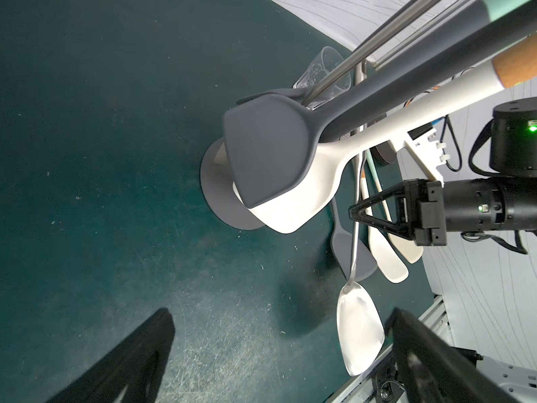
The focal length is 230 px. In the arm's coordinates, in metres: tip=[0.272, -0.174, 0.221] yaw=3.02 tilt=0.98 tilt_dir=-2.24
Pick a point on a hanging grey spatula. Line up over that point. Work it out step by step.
Hanging grey spatula: pixel (262, 153)
Spot straight below the gripper: (168, 293)
Gap right in the image ≈ 0.035 m
Gap up in the image ≈ 0.116 m
Image right, in the arm's axes = (cos(yaw), sin(yaw)) = (cos(3.02), sin(3.02)) = (-0.993, 0.121)
Image up, in the arm's axes = (-sin(yaw), cos(yaw)) = (-0.121, -0.993)
Move = gap right × image right + gap up × image up = 0.035 × (-0.993, 0.121) + 0.116 × (-0.121, -0.993) = (-0.049, -0.111) m
Target = tip + move = (0.272, -0.174) + (-0.049, -0.111) = (0.223, -0.285) m
Distance to move = √((-0.049)² + (-0.111)²) = 0.121 m
Lined up before the move (within 0.02 m)? 0.121 ≥ 0.02, so no
